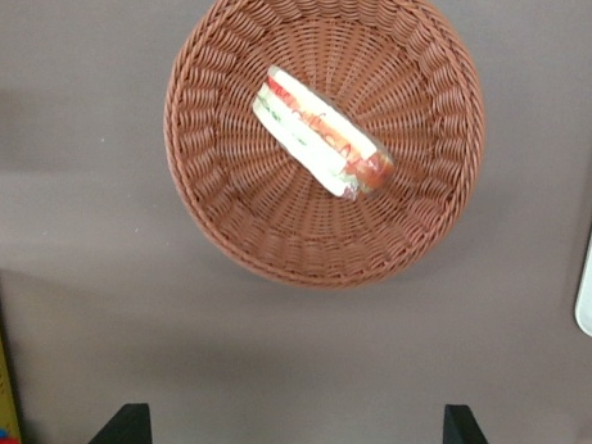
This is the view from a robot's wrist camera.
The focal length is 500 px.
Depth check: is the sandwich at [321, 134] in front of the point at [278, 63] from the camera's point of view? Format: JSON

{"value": true}

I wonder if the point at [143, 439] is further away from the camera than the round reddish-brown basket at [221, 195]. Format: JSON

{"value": false}

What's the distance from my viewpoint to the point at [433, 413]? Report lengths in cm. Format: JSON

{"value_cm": 58.0}

